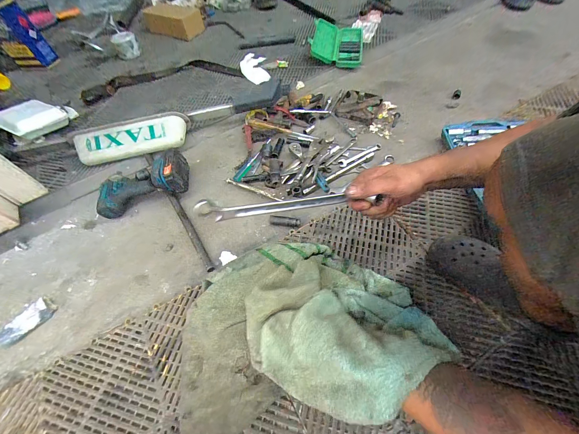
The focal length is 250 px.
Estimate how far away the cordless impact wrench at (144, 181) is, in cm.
69.9
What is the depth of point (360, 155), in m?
0.75
